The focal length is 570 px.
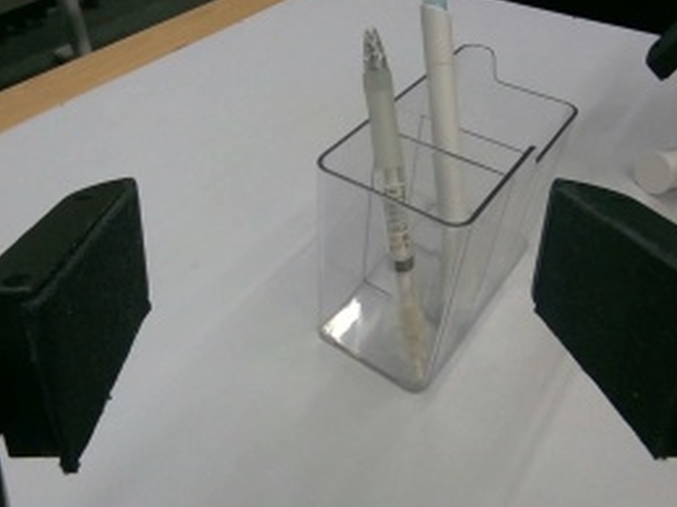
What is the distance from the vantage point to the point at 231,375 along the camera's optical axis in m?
0.263

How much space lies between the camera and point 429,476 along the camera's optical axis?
0.232 meters

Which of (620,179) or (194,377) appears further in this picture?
(620,179)

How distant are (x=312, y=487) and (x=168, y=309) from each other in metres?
0.118

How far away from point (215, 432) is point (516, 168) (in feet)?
0.533

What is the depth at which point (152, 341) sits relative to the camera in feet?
0.902

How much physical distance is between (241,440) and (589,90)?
38.2 cm

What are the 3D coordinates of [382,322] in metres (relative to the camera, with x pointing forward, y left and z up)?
(0.240, -0.018, -0.029)

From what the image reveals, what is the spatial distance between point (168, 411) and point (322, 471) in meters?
0.073

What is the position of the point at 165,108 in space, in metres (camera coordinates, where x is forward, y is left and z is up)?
(0.429, 0.134, 0.112)

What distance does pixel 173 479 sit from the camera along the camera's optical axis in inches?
8.93

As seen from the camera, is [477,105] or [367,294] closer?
[367,294]

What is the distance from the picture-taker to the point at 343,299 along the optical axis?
0.247 m

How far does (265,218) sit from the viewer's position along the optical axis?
0.342 m

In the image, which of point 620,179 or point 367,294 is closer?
point 367,294

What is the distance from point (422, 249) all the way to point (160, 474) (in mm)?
140

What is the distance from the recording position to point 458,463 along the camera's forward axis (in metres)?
0.236

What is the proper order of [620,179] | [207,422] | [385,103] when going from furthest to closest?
1. [620,179]
2. [207,422]
3. [385,103]

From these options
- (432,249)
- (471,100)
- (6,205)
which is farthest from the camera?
(6,205)

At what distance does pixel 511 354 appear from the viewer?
0.275 m

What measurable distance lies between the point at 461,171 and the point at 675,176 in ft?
0.643

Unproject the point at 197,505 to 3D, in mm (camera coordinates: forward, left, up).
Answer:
(220, 55, -99)

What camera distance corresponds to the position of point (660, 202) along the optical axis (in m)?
0.357
